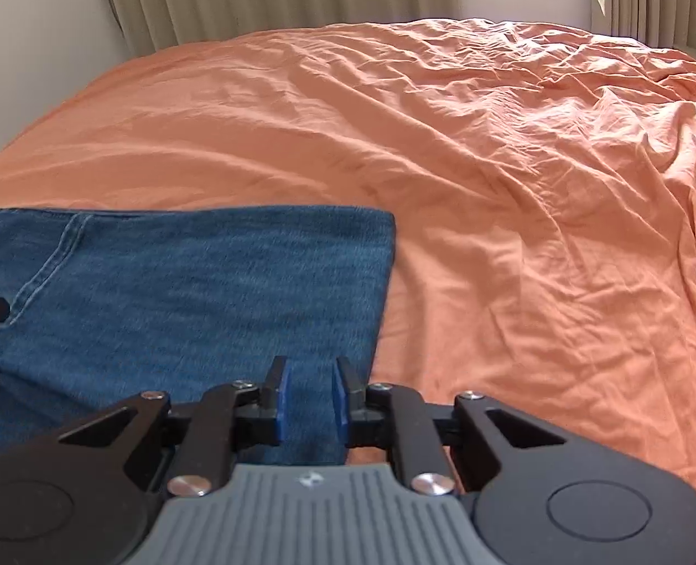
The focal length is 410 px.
1. distance from camera to the jeans at (179, 294), in centimetres?
~24.8 cm
2. The spot at (322, 259) vs the spot at (626, 136), which is nearer the lens?
the spot at (322, 259)
3. Estimate the distance from the camera to the spot at (165, 80). Measure in centimetres.
~65.0 cm
4. I'm trying to tell which is farther from the camera, the spot at (221, 320) or the spot at (239, 183).
the spot at (239, 183)
5. If I'm looking through this camera, how far away is the spot at (377, 176), in centimetres?
~31.2 cm
